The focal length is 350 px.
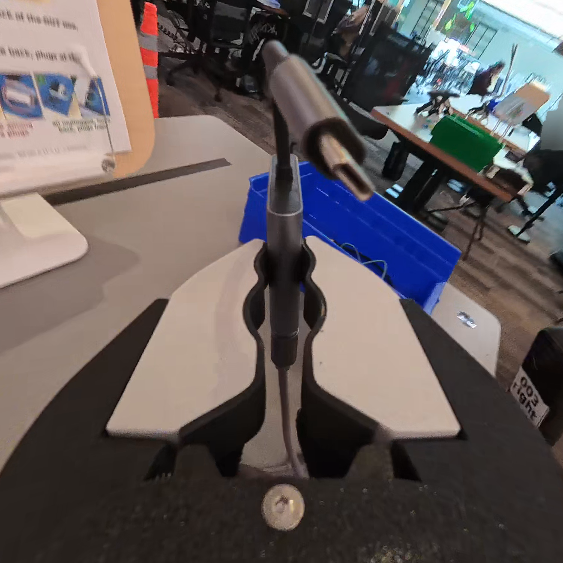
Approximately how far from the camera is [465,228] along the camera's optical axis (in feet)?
9.74

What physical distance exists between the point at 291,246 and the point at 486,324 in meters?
0.62

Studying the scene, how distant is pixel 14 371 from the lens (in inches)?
11.36

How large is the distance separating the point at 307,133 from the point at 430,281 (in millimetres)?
554

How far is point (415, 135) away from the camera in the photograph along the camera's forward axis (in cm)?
155.2

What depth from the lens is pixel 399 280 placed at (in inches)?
23.30

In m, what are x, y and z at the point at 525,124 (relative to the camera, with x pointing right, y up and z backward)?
(2.593, 1.681, -3.540)

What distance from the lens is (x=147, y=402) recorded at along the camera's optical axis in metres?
0.07

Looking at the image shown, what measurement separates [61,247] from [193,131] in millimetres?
426

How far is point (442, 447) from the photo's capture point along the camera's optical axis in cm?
6.1

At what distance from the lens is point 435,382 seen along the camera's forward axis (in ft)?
0.24

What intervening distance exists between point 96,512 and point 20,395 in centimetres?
29.4

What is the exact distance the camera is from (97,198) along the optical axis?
18.21 inches

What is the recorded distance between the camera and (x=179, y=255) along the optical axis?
44.9 cm

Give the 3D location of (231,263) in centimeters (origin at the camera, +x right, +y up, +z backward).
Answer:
(-1.6, 0.6, -10.9)

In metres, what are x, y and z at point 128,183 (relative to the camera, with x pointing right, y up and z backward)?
(-0.226, 0.148, -0.510)
